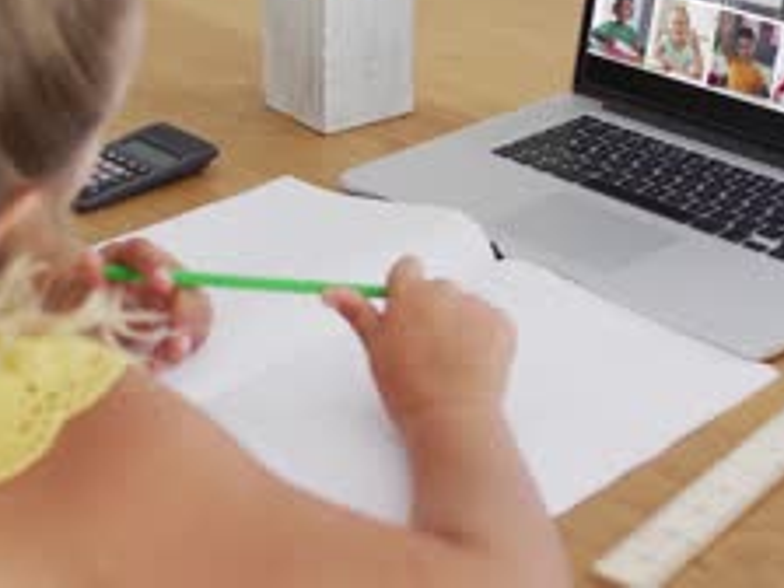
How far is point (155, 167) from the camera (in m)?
1.31
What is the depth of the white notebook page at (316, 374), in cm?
104.0
